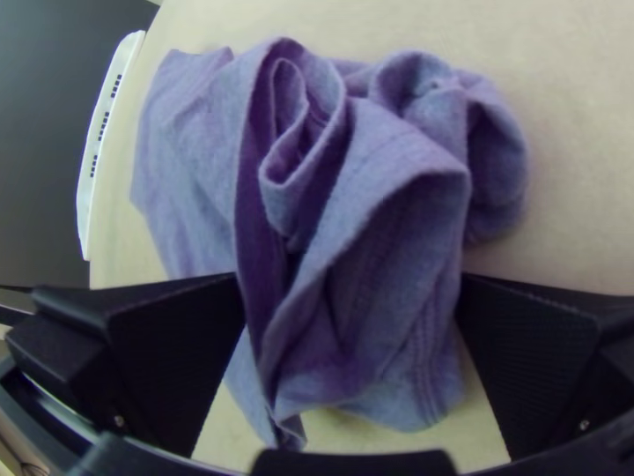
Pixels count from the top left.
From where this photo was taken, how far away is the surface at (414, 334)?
8.0 cm

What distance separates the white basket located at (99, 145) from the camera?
47.4 cm

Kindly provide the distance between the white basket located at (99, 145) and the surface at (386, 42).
60.5 cm

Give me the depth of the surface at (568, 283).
7.5 cm

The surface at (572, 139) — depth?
7.2 cm

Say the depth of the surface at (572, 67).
6.7 cm

